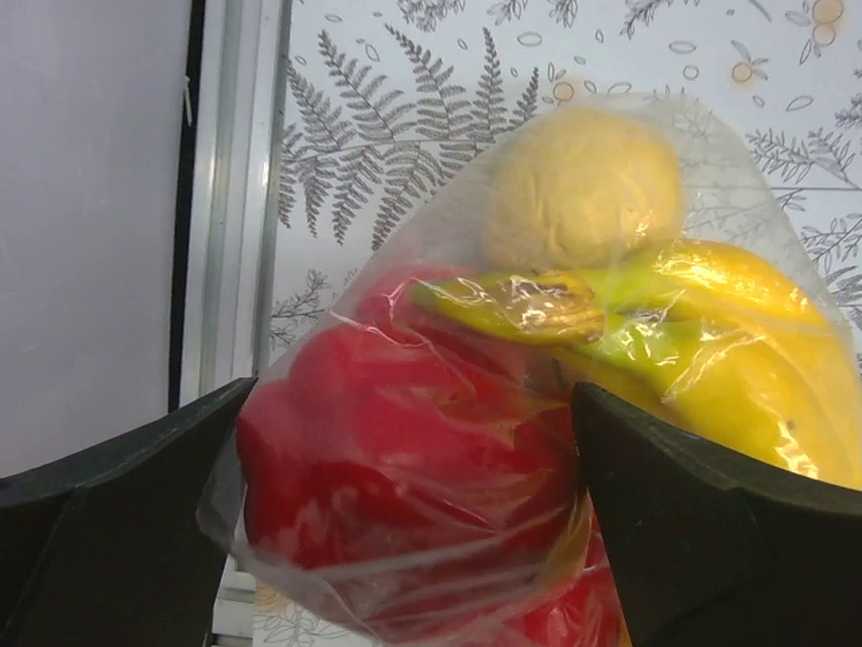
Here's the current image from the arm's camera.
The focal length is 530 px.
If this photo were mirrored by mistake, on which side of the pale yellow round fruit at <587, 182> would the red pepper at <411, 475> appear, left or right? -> right
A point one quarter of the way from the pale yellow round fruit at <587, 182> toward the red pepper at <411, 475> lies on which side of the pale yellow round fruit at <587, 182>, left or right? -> left
